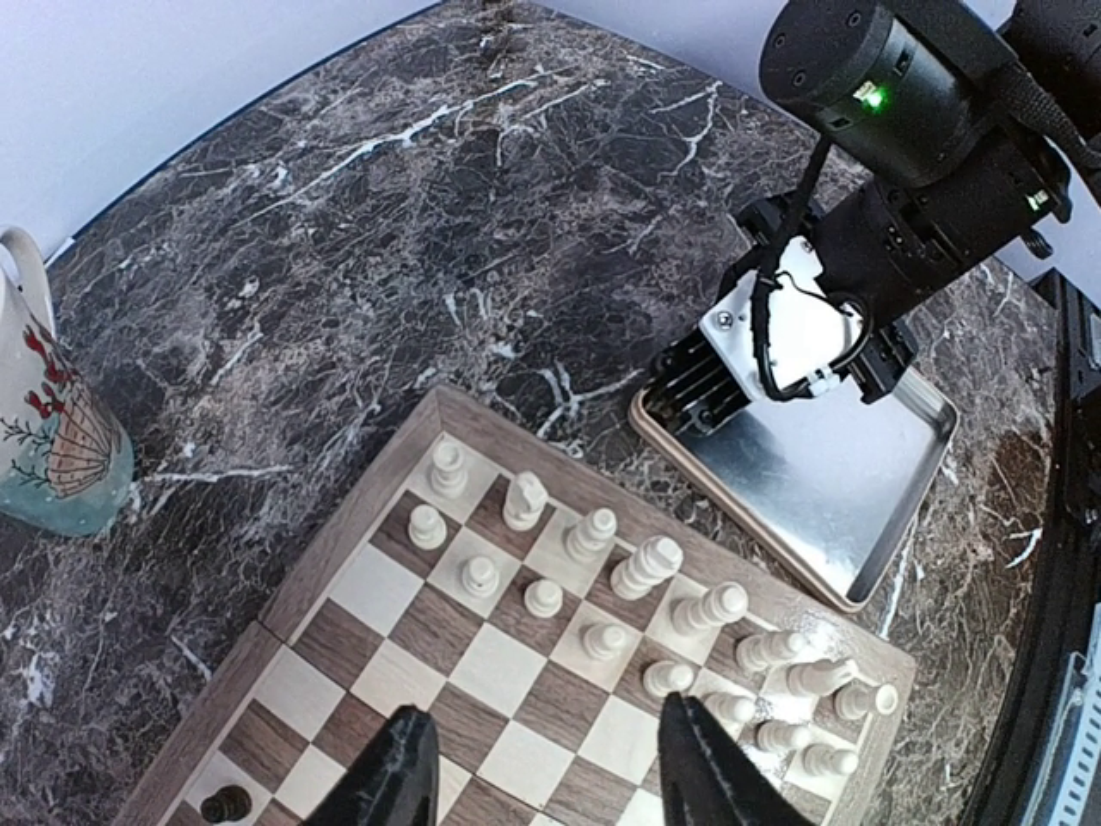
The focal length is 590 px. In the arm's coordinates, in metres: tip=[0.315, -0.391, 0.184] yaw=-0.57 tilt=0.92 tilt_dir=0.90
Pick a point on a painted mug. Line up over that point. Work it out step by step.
Painted mug: pixel (66, 451)
Spot straight below the gripper: (503, 718)
Error right in the picture: about -0.201 m
Error up in the picture: about 0.089 m
Picture right, in the arm's axes = (cos(yaw), sin(yaw)) = (cos(-0.57), sin(-0.57)) = (0.842, -0.540)
Picture up, in the arm's axes = (-sin(yaw), cos(yaw)) = (0.540, 0.842)
Move = error right * picture right + error up * picture up = -0.201 * (0.842, -0.540) + 0.089 * (0.540, 0.842) = (-0.121, 0.183) m
New position = tip + move = (0.315, -0.391) + (-0.121, 0.183) = (0.194, -0.208) m
Length of the move = sqrt((-0.121)^2 + 0.183^2) = 0.219 m
Lined up already (within 0.02 m)? 0.219 >= 0.02, so no
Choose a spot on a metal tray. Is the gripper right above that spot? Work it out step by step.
Metal tray: pixel (823, 477)
Spot straight below the gripper: (503, 718)
Error right in the picture: about 0.182 m
Error up in the picture: about 0.118 m
Picture right, in the arm's axes = (cos(yaw), sin(yaw)) = (cos(-0.57), sin(-0.57)) = (0.842, -0.540)
Picture up, in the arm's axes = (-sin(yaw), cos(yaw)) = (0.540, 0.842)
Move = error right * picture right + error up * picture up = 0.182 * (0.842, -0.540) + 0.118 * (0.540, 0.842) = (0.217, 0.001) m
New position = tip + move = (0.315, -0.391) + (0.217, 0.001) = (0.532, -0.390) m
Length of the move = sqrt(0.217^2 + 0.001^2) = 0.217 m
Lined up (within 0.02 m)? 0.217 >= 0.02, so no
